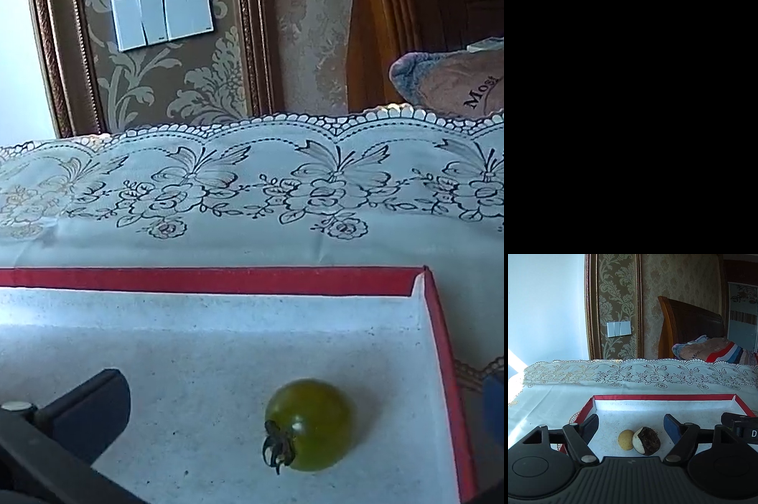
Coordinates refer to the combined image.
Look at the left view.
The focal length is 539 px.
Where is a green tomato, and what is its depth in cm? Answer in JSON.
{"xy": [311, 433], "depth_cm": 17.3}
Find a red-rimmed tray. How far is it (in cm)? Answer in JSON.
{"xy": [447, 371], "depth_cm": 18.6}
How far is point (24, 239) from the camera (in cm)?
36.5
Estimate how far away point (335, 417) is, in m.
0.18
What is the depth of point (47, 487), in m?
0.06
